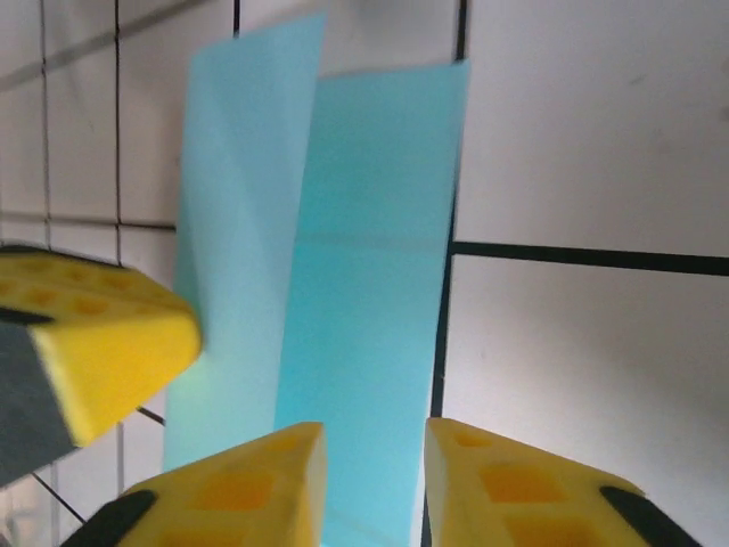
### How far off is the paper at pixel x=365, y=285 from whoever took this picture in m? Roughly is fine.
0.15 m

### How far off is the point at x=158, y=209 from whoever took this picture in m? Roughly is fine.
0.22 m

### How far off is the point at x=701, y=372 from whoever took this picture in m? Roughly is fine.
0.10 m

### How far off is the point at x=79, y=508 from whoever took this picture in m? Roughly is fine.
0.30 m

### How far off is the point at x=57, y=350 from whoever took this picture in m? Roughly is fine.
0.11 m

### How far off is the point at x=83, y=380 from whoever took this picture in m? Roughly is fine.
0.11 m

